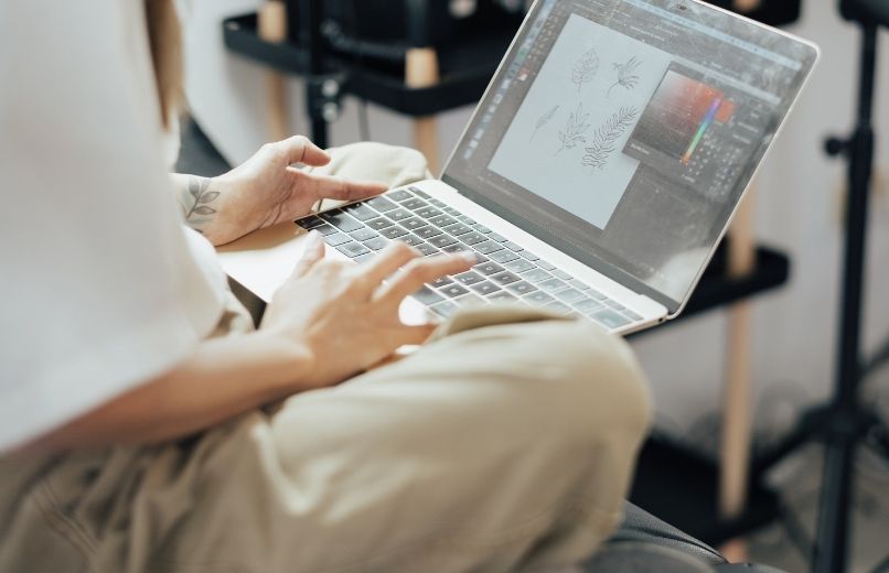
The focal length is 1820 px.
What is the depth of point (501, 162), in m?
1.378
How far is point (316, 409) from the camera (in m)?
1.042
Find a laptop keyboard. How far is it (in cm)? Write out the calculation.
Position in the image: (458, 237)
Edge pixels: (306, 217), (640, 320)
Apparent span = sqrt((640 - 306)^2 + (320 - 217)^2) = 350 px
Physical span: about 25.0 cm
Distance = focal length * physical span / apparent span = 1820 * 25.0 / 350 = 130.0 cm
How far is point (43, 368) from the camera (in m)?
0.969
